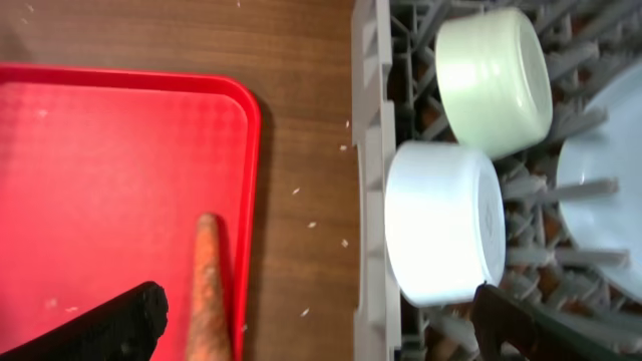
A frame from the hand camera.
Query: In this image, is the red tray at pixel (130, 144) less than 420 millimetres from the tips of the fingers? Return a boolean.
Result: true
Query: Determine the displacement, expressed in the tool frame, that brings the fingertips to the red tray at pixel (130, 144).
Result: 185 millimetres to the left, 29 millimetres down and 230 millimetres forward
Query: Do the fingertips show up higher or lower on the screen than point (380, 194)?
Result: lower
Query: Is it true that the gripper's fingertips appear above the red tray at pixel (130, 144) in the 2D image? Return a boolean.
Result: false
